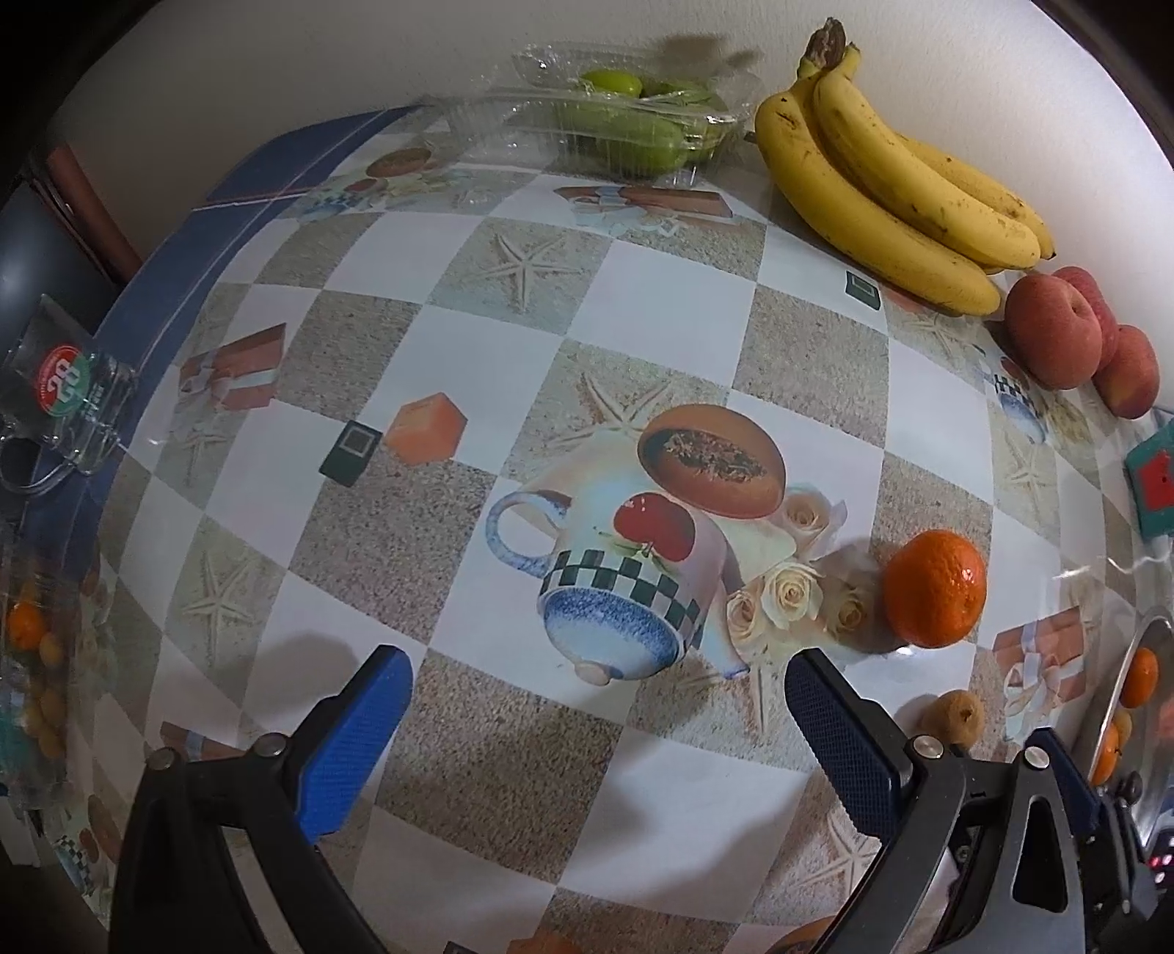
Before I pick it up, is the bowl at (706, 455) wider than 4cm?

yes

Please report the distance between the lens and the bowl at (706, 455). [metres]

0.153m

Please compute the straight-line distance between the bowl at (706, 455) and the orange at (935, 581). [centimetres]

8.9cm

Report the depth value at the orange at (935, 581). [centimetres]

10.7cm

